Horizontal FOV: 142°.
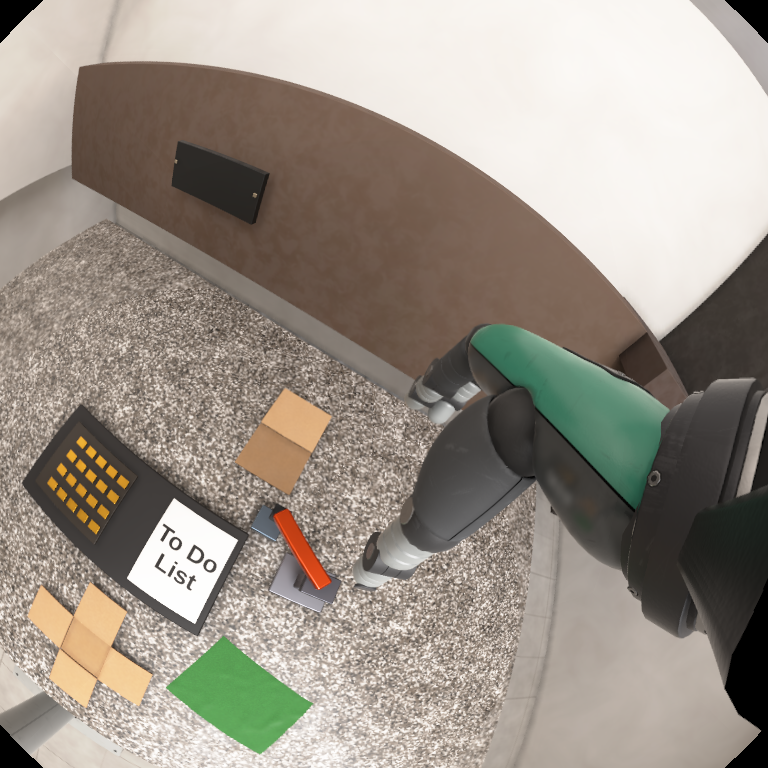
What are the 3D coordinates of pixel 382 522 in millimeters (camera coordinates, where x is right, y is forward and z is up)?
(-3, 588, -282)

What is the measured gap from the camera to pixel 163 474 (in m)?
0.438

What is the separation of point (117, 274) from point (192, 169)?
1.138 feet

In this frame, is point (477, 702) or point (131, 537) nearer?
point (131, 537)

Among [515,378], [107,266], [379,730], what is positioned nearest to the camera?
[515,378]

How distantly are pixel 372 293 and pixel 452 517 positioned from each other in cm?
69.2

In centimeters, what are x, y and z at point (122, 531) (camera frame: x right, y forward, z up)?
(-42.4, 33.3, -23.9)

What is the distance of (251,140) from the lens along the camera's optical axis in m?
0.521

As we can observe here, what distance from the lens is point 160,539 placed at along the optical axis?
362mm

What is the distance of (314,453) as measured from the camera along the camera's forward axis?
0.608 m

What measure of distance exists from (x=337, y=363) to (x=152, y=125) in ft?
3.130

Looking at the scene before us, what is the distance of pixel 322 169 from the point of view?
0.548 metres

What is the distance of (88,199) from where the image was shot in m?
1.202

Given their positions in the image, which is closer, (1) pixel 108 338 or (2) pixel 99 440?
(2) pixel 99 440

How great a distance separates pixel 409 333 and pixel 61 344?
87.4 centimetres

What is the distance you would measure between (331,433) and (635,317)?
750mm

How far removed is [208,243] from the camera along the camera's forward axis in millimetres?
761

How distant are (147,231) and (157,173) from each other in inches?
60.18

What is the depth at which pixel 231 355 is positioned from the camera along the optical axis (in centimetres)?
63.8

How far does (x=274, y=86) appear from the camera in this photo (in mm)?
417

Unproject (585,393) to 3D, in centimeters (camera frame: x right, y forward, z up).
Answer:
(5.5, 7.2, -0.3)

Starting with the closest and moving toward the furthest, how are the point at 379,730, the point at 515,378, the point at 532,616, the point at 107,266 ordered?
the point at 515,378 → the point at 379,730 → the point at 107,266 → the point at 532,616
